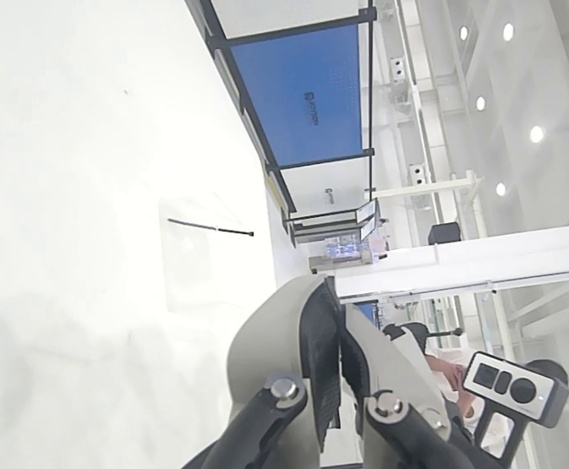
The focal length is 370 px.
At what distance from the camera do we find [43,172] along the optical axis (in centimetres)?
20.9

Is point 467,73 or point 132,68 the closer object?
point 132,68

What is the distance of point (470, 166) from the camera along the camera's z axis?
4.842m

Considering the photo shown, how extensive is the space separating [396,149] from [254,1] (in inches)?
128.96

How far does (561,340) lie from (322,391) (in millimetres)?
4676

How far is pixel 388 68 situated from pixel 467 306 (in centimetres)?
322.1

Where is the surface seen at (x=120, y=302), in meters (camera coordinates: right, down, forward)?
(-0.101, 0.046, 0.249)

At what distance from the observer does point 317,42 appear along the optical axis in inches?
83.31

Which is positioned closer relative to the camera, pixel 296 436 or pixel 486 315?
pixel 296 436

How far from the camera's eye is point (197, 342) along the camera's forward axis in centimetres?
34.6

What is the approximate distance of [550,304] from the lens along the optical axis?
3.744m

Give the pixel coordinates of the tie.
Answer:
[343, 466]

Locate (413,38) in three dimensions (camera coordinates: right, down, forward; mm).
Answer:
(1800, -2596, 5358)

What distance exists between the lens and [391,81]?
5.025 meters

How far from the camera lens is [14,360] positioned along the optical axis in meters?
0.168

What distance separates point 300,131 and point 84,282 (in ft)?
8.255

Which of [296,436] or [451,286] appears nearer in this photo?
[296,436]

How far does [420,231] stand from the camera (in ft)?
15.130
